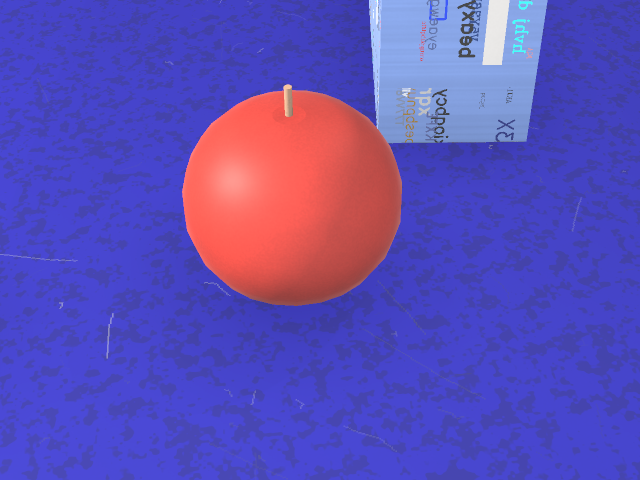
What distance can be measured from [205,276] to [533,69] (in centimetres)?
15.0

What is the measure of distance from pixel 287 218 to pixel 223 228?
21mm

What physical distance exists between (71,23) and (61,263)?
6.86 inches

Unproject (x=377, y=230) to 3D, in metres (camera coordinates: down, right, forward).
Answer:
(-0.003, 0.018, 0.309)

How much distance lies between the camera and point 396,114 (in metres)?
0.398

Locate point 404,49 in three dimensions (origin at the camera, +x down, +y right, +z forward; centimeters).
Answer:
(-7.3, 3.2, 37.8)

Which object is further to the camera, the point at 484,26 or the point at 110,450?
the point at 484,26

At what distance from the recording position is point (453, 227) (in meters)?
0.369

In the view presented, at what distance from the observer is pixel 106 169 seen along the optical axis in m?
0.399

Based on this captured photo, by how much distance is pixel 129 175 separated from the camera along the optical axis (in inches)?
15.58

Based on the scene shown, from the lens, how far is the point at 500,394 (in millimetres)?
310

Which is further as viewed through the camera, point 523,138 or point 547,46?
point 547,46

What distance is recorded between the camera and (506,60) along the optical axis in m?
0.381

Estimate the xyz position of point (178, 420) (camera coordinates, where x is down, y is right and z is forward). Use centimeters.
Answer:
(5.5, -4.3, 30.5)

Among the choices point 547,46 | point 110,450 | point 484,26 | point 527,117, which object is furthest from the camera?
point 547,46

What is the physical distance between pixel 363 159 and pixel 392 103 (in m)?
0.096

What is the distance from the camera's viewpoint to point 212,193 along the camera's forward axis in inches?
11.96

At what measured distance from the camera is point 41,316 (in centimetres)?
33.9

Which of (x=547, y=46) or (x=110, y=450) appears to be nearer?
(x=110, y=450)

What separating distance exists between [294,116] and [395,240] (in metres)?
0.077

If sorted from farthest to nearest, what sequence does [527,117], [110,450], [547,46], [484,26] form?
[547,46]
[527,117]
[484,26]
[110,450]

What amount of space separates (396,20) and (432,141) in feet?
0.191

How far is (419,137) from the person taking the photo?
0.406m
